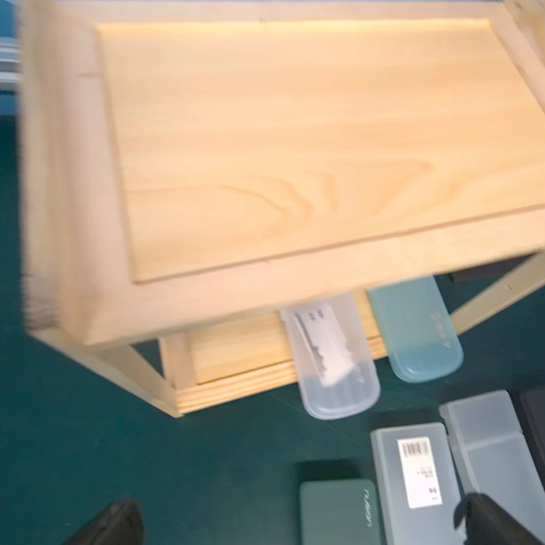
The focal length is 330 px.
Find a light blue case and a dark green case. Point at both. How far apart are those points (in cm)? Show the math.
Light blue case: at (414, 323), depth ~ 33.3 cm
Dark green case: at (340, 509), depth ~ 28.7 cm
Difference across the image ~ 16.9 cm
Depth difference = 33.3 - 28.7 = 4.6 cm
Total distance = sqrt(difference across the image**2 + depth difference**2) = sqrt(16.9**2 + 4.6**2) = 17.5 cm
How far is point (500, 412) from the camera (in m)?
0.338
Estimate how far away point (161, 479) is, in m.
0.290
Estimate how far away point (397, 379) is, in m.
0.354
